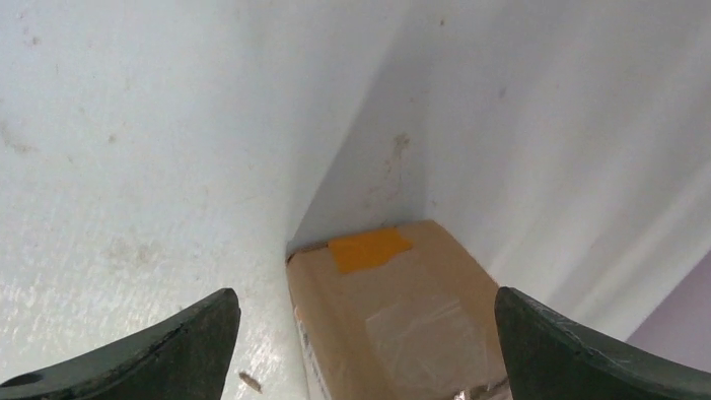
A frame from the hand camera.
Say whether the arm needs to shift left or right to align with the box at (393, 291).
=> Right, I think.
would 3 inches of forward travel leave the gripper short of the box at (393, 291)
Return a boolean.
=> false
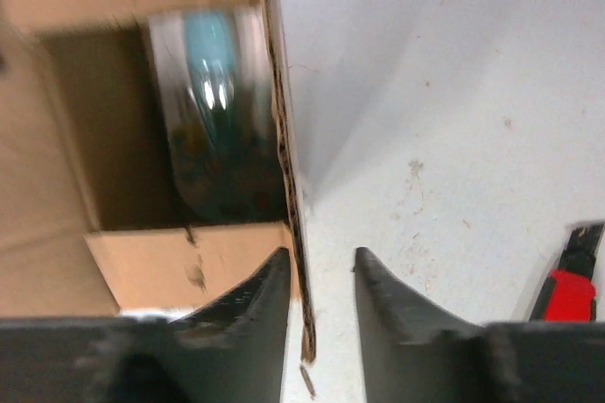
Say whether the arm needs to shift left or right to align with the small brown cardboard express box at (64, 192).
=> Left, I think.
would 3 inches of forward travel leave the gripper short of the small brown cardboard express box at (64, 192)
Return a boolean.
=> false
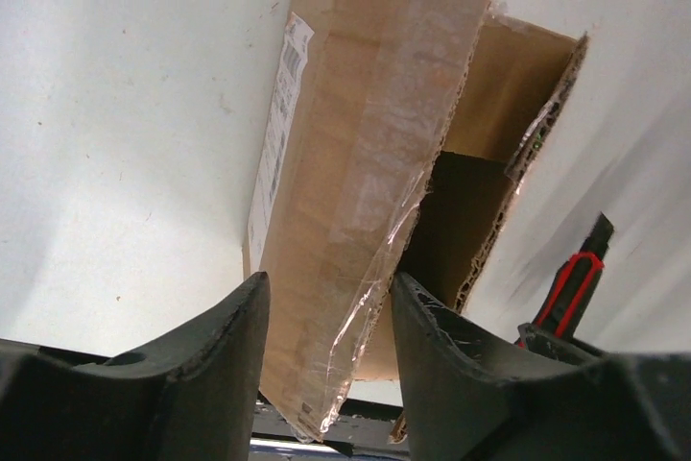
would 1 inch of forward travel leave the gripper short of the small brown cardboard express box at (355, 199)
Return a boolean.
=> false
